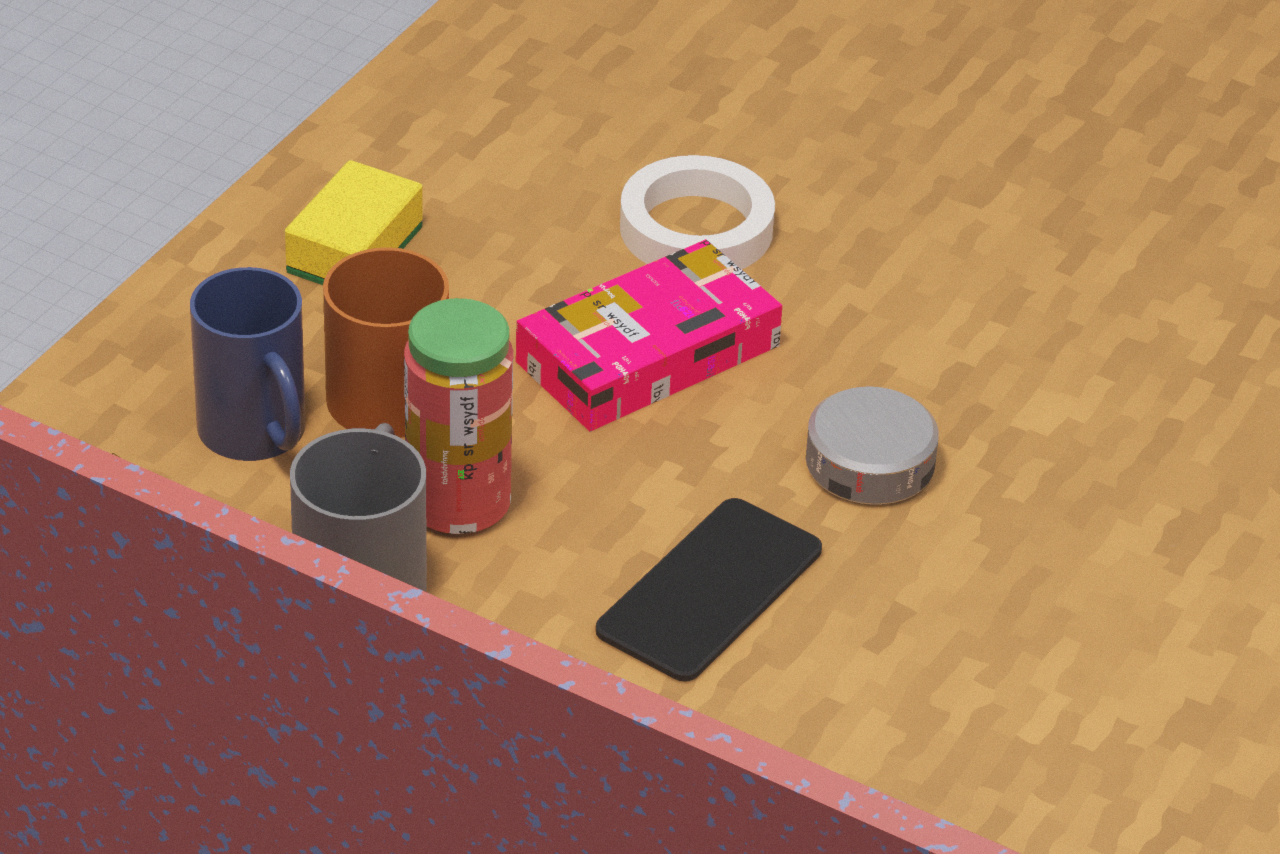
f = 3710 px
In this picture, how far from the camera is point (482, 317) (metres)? 2.3 m
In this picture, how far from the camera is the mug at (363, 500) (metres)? 2.3 m
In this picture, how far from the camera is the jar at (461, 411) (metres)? 2.3 m
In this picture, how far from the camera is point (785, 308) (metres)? 2.6 m
